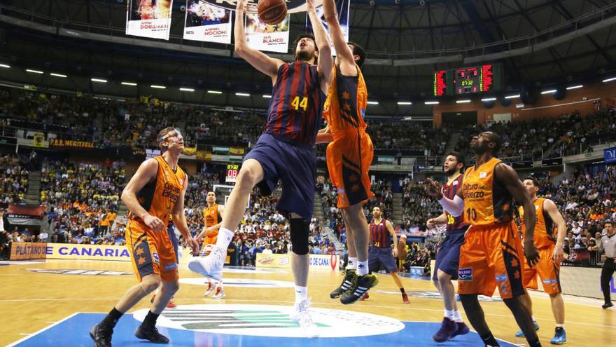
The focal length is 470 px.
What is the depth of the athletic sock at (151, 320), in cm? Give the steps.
Edges: (156, 313), (147, 328)
Real size: about 19.9 cm
Size in pixels = sqrt((156 - 147)^2 + (328 - 313)^2) = 17 px
Depth = focal length * real size / size in pixels = 470 * 19.9 / 17 = 550.2 cm
